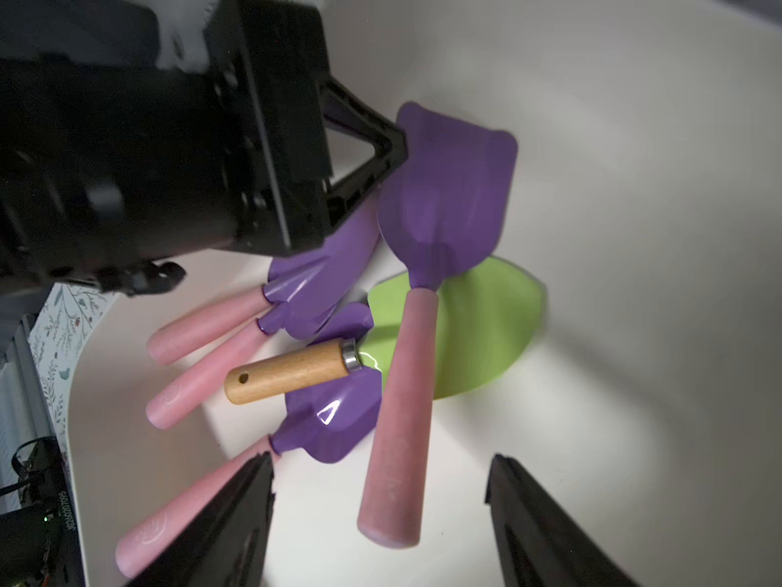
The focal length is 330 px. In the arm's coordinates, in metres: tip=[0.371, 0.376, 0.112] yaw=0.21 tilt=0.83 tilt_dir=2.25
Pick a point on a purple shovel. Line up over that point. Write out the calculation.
Purple shovel: pixel (404, 395)
Spot straight below the gripper: (429, 451)
Gap right in the picture ≈ -0.010 m
Gap up in the picture ≈ 0.019 m
Picture right, in the arm's axes = (cos(yaw), sin(yaw)) = (cos(0.21), sin(0.21)) = (0.978, 0.208)
Picture up, in the arm's axes = (-sin(yaw), cos(yaw)) = (-0.208, 0.978)
Move = gap right · picture right + gap up · picture up = -0.010 · (0.978, 0.208) + 0.019 · (-0.208, 0.978) = (-0.014, 0.017) m
Goal = tip + move = (0.371, 0.376) + (-0.014, 0.017) = (0.357, 0.393) m
Length of the move = √((-0.014)² + 0.017²) = 0.022 m
Lined up already (within 0.02 m)? 0.022 ≥ 0.02, so no
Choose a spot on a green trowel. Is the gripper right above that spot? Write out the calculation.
Green trowel: pixel (483, 325)
Spot straight below the gripper: (429, 451)
Gap right in the picture ≈ 0.016 m
Gap up in the picture ≈ 0.051 m
Picture right, in the arm's axes = (cos(yaw), sin(yaw)) = (cos(0.21), sin(0.21)) = (0.978, 0.208)
Picture up, in the arm's axes = (-sin(yaw), cos(yaw)) = (-0.208, 0.978)
Move = gap right · picture right + gap up · picture up = 0.016 · (0.978, 0.208) + 0.051 · (-0.208, 0.978) = (0.005, 0.053) m
Goal = tip + move = (0.371, 0.376) + (0.005, 0.053) = (0.376, 0.429) m
Length of the move = √(0.005² + 0.053²) = 0.053 m
Lined up (within 0.02 m)? 0.053 ≥ 0.02, so no
